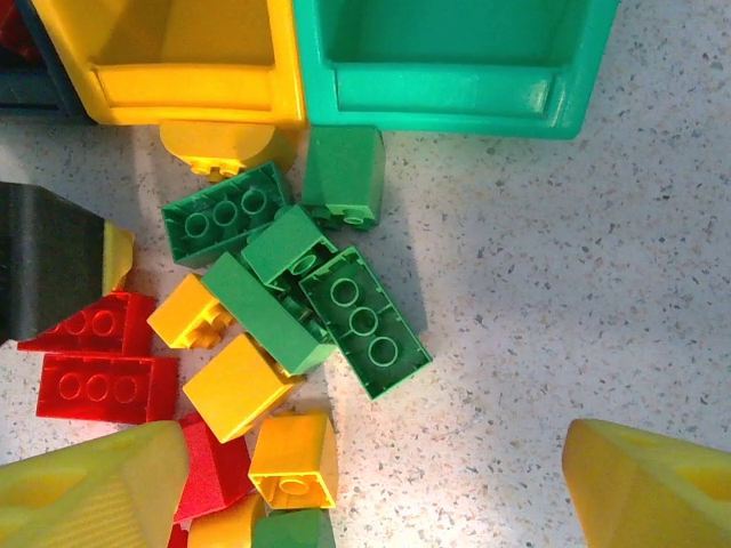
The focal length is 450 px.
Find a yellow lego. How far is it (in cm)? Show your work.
Position in the image: (292, 470)
Edge pixels: (291, 415), (294, 508)
Apparent size = √((294 - 291)² + (508 - 415)²) = 93 px
Real size ≈ 4.2 cm
Depth = focal length · real size / apparent size = 450 · 4.2 / 93 = 20.3 cm
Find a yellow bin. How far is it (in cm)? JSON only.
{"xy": [240, 80], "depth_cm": 20.6}
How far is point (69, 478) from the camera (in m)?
0.069
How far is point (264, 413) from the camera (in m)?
0.206
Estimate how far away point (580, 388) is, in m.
0.199
